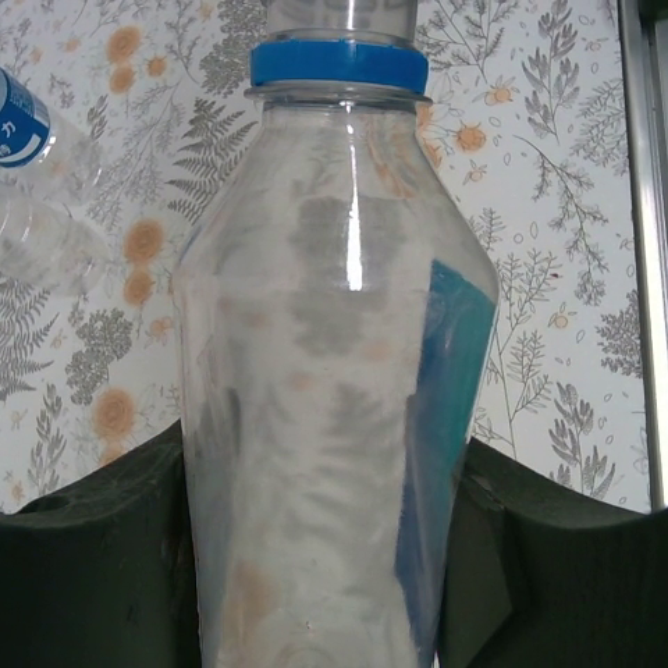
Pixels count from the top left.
1. How much distance separates the camera from the bottle at 323,418?
roughly 8.0 cm
